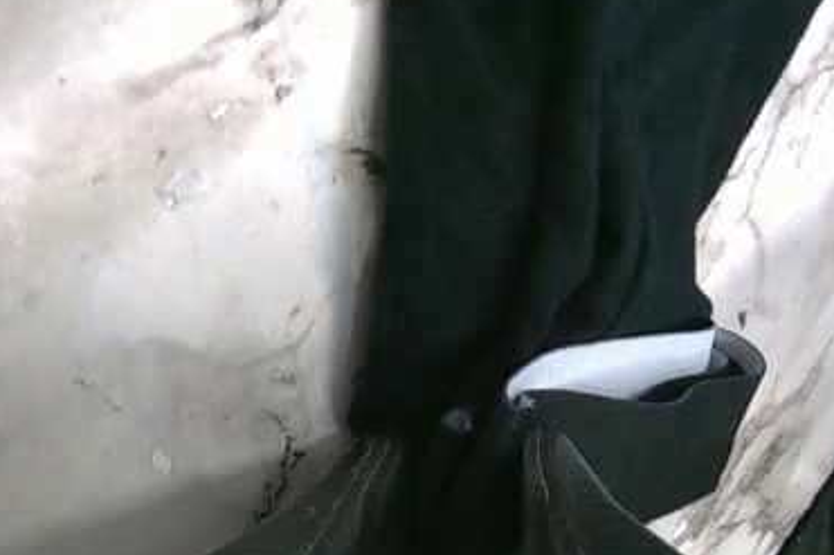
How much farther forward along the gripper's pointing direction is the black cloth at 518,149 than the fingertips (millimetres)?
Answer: ~28mm
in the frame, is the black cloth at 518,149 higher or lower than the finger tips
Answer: higher
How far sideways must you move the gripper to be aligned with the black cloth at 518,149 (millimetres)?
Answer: right by 9mm
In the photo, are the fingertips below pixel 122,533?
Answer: no
